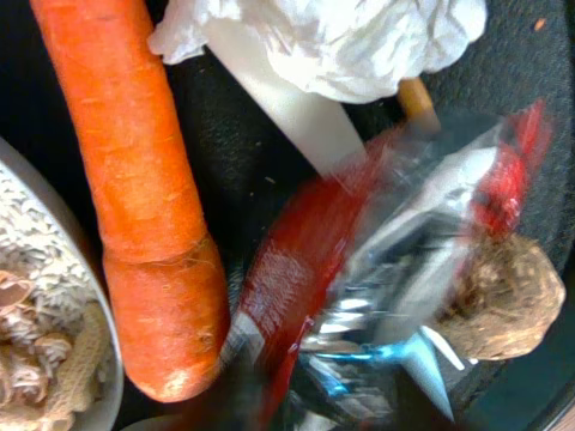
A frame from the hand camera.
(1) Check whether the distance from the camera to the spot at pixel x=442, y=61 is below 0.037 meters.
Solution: nope
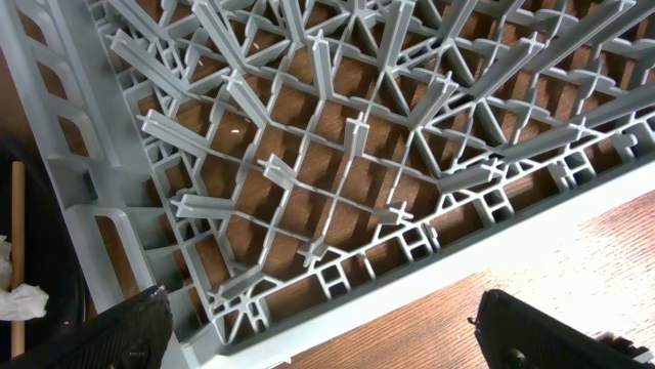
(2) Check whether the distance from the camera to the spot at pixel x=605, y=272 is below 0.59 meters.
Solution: yep
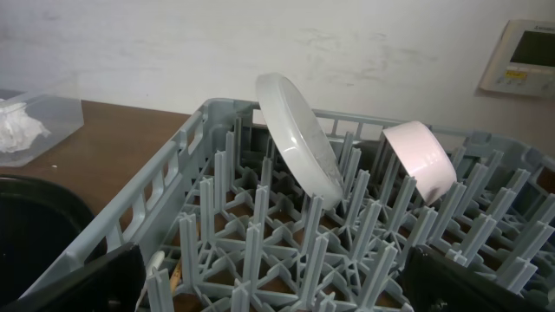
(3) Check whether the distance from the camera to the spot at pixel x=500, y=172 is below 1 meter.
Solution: yep
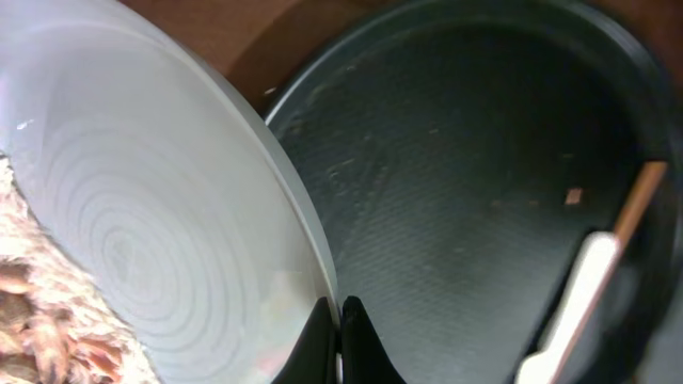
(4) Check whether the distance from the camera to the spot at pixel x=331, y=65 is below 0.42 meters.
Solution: yep
